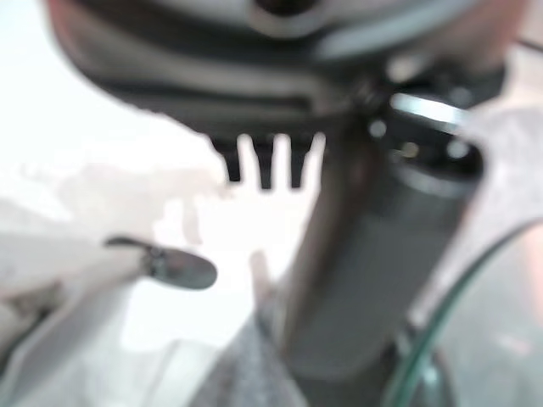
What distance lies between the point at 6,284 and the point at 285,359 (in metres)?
0.15

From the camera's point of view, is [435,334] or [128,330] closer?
[435,334]

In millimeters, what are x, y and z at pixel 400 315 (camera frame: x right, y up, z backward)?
(31, -27, -67)

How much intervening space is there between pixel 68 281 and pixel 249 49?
187 millimetres

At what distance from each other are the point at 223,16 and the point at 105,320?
26.4 cm

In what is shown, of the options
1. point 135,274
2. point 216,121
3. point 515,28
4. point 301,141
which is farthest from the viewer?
point 135,274

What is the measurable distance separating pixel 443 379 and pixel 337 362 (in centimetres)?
9.8

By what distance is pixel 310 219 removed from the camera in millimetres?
73

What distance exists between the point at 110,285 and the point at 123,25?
230 millimetres

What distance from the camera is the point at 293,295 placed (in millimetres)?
81

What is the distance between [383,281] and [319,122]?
4.0 centimetres

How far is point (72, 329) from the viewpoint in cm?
14.6

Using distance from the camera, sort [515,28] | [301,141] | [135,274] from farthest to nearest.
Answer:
[135,274] > [301,141] > [515,28]

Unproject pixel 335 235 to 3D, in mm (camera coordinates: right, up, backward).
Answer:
(12, -5, -60)

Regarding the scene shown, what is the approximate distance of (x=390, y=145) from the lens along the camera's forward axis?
0.05 meters

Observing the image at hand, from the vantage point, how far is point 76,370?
25.3 centimetres

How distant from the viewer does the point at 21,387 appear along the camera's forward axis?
0.326ft

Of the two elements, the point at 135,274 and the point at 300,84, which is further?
the point at 135,274

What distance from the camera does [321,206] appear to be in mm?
67

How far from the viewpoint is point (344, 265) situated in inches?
2.41

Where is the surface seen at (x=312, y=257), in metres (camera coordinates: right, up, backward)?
(0.008, -0.012, -0.069)

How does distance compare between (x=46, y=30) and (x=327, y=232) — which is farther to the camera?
(x=46, y=30)

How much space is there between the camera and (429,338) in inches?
5.51
